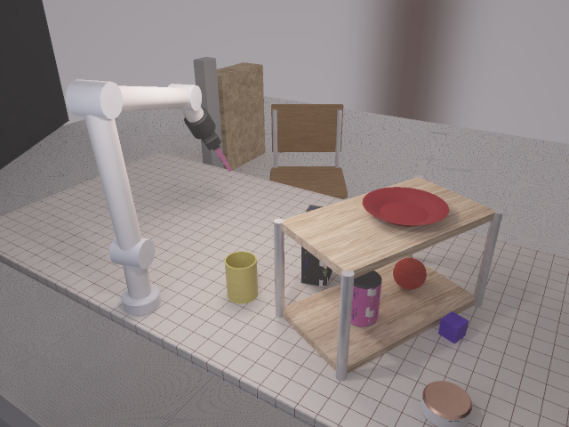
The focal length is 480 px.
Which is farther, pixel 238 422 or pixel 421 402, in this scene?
pixel 238 422

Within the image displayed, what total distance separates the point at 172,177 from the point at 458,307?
1.15 meters

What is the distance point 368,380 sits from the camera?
93.1 centimetres

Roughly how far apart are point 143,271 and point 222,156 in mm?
487

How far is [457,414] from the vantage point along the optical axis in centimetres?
81.7

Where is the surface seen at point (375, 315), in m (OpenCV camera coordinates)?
(0.197, 0.220, 1.033)

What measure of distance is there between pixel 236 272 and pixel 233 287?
46 millimetres

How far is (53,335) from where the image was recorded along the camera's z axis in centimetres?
230.2

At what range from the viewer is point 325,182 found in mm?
2743

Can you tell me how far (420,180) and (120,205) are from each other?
0.70 metres

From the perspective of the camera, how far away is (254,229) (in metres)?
1.46

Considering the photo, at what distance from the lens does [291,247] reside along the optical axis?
1362 mm

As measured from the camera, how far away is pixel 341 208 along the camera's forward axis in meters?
1.04

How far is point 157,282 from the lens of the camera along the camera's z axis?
122.0 centimetres

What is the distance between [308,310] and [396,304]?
0.674ft

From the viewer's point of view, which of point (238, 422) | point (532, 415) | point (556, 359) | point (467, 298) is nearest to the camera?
point (532, 415)

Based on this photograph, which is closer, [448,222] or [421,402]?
[421,402]

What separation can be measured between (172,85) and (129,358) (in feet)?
4.59

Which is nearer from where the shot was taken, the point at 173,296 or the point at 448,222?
the point at 448,222

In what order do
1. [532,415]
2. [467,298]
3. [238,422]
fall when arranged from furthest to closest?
[238,422] → [467,298] → [532,415]

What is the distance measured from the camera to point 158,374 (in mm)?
2083

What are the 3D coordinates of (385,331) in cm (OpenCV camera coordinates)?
(21.7, 25.3, 102.7)

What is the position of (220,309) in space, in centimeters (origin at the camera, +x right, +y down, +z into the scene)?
(-15.2, 22.5, 112.5)
